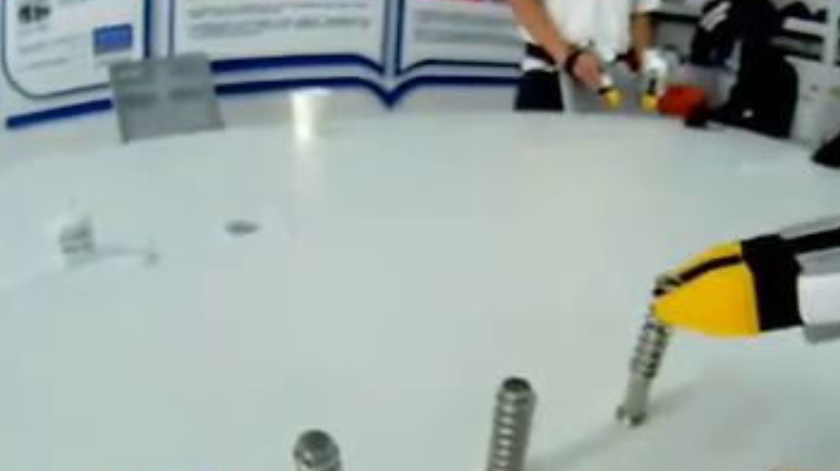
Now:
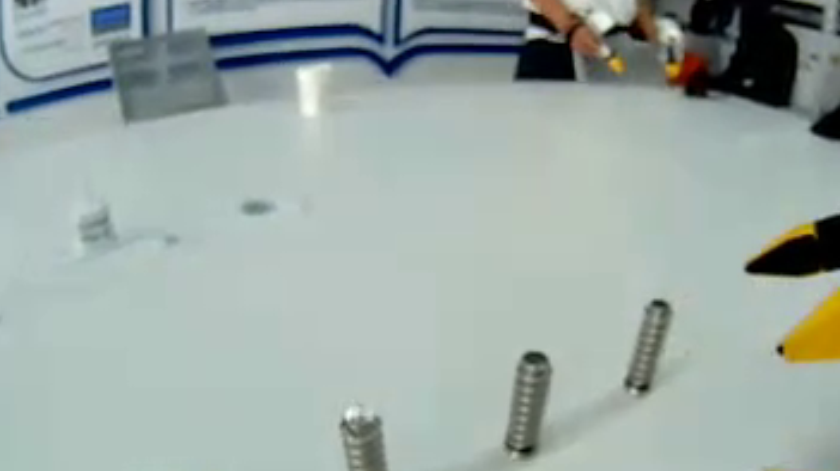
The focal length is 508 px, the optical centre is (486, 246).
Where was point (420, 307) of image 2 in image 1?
[402, 332]
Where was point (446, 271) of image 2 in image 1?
[432, 296]
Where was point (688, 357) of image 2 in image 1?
[687, 388]
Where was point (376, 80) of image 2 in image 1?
[376, 110]
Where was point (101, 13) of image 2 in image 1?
[103, 32]
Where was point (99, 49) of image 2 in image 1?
[100, 68]
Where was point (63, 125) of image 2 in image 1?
[62, 143]
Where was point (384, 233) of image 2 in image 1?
[370, 256]
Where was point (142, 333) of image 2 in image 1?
[114, 348]
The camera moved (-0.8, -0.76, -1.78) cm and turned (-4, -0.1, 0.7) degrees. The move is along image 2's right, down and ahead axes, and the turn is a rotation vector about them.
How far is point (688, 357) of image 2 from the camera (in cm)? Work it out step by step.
Match in image 1: (687, 388)
Lens distortion: too large to triangulate
Estimated depth ≈ 30.6 cm
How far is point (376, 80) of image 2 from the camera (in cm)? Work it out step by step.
Match in image 1: (376, 110)
Lens distortion: too large to triangulate
Estimated depth ≈ 227.9 cm
